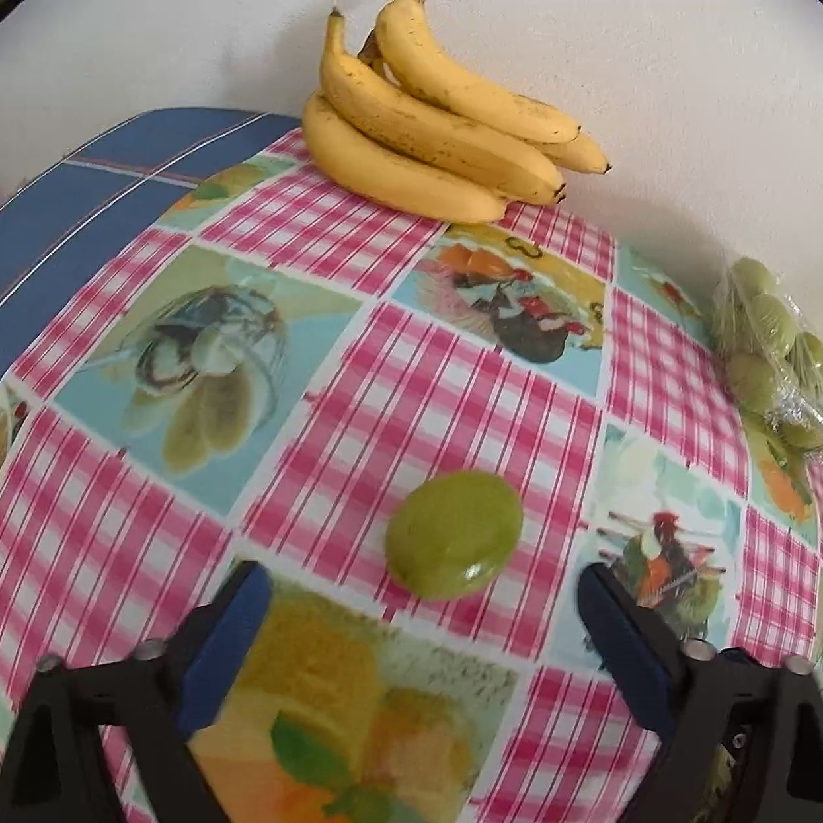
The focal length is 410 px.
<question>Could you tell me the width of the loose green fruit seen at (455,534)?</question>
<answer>about 4.7 cm</answer>
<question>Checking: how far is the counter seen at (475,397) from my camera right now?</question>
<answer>about 17.7 cm</answer>
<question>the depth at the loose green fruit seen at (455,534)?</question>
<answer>about 11.8 cm</answer>
